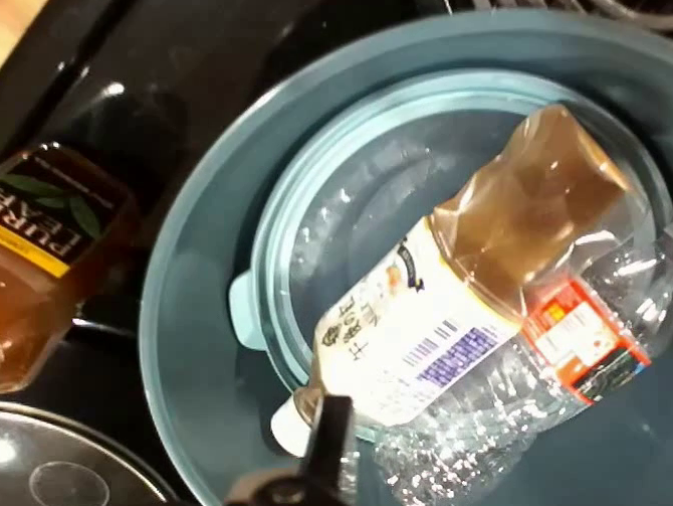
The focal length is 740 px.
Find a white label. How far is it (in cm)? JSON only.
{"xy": [405, 334], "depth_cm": 33.4}
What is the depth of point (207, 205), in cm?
28.8
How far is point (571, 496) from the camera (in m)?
0.43
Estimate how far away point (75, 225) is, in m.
0.33
